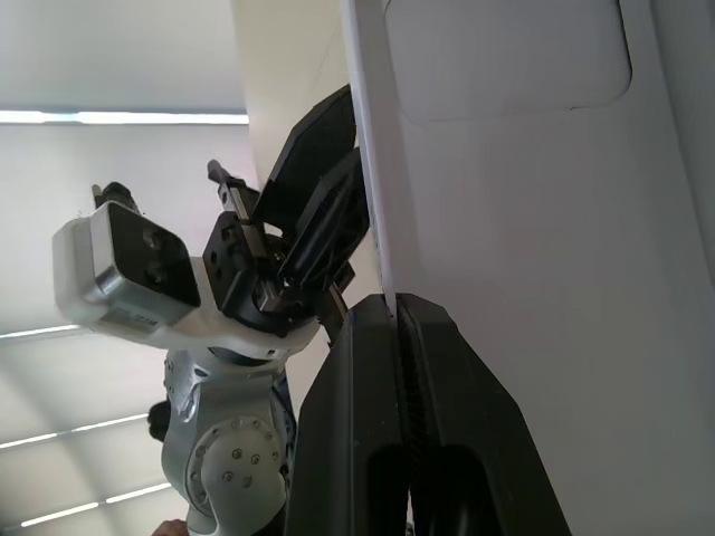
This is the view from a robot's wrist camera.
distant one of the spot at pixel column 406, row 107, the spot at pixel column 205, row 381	the spot at pixel column 205, row 381
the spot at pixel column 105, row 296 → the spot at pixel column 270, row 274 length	5.6 centimetres
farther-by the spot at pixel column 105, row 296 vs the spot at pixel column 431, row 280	3.5 centimetres
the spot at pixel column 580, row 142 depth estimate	12.1 centimetres
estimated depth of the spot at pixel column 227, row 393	22.6 centimetres
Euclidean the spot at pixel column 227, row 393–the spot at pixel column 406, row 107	17.5 centimetres
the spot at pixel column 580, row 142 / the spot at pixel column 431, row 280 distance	6.0 centimetres
